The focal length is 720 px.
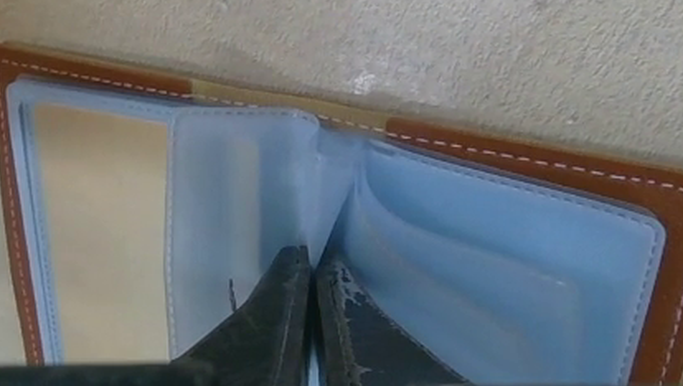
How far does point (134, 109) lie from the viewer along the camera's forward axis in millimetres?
156

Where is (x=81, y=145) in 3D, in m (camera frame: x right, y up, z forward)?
(-0.061, 0.011, 0.167)

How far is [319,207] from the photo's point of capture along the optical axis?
0.14 metres

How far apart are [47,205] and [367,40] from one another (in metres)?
0.10

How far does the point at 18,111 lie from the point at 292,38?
7.7cm

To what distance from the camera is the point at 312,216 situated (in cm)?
14.1

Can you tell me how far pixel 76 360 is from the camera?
20.0cm

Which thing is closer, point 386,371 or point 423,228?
point 386,371

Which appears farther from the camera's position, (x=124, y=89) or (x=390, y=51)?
(x=124, y=89)

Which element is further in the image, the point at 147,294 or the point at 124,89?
the point at 147,294

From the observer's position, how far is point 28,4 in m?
0.16

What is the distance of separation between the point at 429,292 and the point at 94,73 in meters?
0.09

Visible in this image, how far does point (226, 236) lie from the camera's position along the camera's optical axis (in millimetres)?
154

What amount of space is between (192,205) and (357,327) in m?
0.07

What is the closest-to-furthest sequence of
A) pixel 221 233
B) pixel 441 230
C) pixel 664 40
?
pixel 664 40 < pixel 441 230 < pixel 221 233

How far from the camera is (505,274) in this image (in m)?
0.13

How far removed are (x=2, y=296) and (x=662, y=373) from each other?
17.3 cm

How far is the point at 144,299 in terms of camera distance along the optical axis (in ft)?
0.58

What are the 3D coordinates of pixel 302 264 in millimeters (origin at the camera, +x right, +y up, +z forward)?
(-7, -13, 129)

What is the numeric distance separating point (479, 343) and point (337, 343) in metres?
0.05

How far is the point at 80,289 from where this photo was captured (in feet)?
0.62

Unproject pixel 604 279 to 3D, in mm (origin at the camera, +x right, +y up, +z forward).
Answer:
(45, -15, 124)

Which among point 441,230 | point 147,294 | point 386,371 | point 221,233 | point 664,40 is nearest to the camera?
point 386,371
